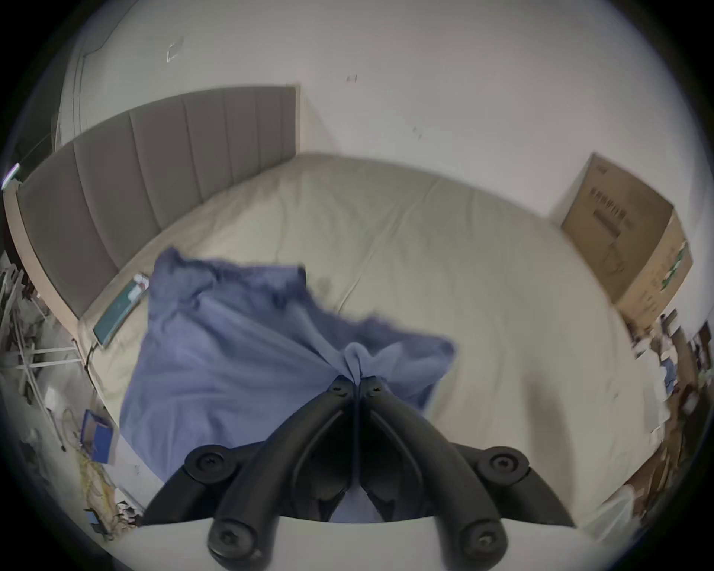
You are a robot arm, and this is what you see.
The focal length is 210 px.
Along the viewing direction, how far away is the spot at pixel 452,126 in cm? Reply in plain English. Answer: The distance between the camera and the spot at pixel 452,126 comes out to 69.5 centimetres.
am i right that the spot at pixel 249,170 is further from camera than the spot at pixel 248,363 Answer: yes
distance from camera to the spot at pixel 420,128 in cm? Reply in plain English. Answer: Measured from the camera, the spot at pixel 420,128 is 74.7 centimetres away.
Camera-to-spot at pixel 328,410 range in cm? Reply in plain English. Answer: From the viewpoint of this photo, the spot at pixel 328,410 is 7.4 centimetres away.
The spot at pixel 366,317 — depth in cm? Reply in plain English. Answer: The photo places the spot at pixel 366,317 at a depth of 25.3 centimetres.
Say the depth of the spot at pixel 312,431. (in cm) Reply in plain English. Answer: The camera sees the spot at pixel 312,431 at a depth of 6.1 centimetres.
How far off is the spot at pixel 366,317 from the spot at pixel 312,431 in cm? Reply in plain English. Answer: The direct distance between the spot at pixel 312,431 and the spot at pixel 366,317 works out to 19.4 centimetres.
